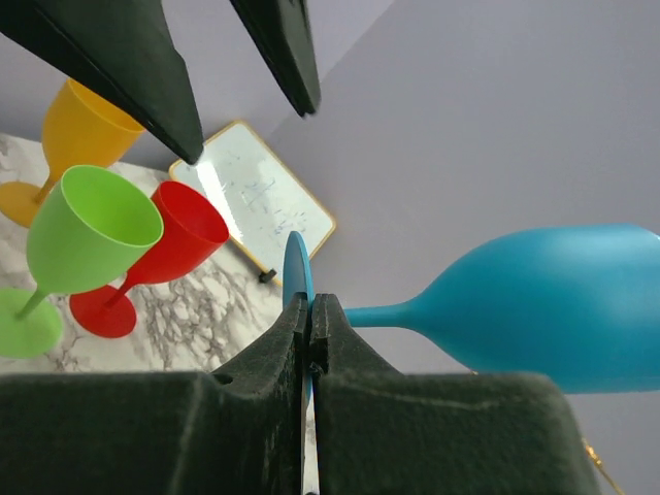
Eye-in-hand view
- pixel <407, 119> range from camera: 0.811 m
- pixel <615, 185> z-depth: 0.666 m
- measured distance pixel <407, 119> to pixel <277, 68>: 0.728 m
- pixel <277, 68> distance to camera: 0.133 m
- depth to pixel <255, 71>: 0.741 m
- pixel <322, 143> depth estimate: 0.892 m
- depth reading for pixel <477, 59>: 0.752 m
